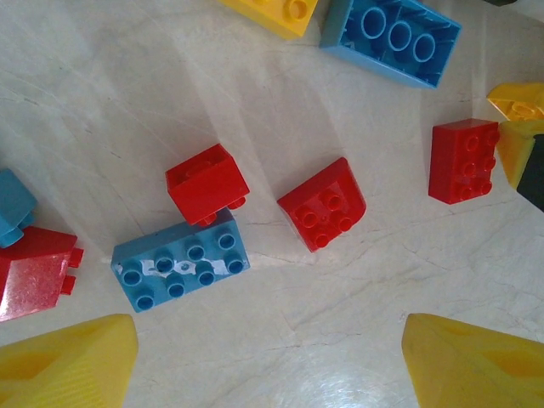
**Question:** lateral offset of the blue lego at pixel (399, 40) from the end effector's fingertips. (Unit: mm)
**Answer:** Probably 64 millimeters right.

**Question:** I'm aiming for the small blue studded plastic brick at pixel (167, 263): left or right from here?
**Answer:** The answer is left.

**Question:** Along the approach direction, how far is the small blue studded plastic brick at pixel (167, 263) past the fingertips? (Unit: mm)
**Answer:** The small blue studded plastic brick at pixel (167, 263) is 67 millimeters ahead.

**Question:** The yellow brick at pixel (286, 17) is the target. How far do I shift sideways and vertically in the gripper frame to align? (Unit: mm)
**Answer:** To line the gripper up with the yellow brick at pixel (286, 17) in its own frame, it should move 8 millimeters right and 82 millimeters up.

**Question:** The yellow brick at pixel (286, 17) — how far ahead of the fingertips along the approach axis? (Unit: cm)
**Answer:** 9.5 centimeters forward.

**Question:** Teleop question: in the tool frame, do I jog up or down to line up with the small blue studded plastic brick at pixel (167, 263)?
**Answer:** In the tool frame, pointing straight at the small blue studded plastic brick at pixel (167, 263) requires the gripper to move down.

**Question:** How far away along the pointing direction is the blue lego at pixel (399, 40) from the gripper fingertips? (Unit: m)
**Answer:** I'd say 0.112 meters.

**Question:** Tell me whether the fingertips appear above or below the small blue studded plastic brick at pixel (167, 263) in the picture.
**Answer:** The fingertips appear below the small blue studded plastic brick at pixel (167, 263) in the picture.

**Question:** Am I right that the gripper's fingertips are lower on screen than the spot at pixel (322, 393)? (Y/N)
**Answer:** N.

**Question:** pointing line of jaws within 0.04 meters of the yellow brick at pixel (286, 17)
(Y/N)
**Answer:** N

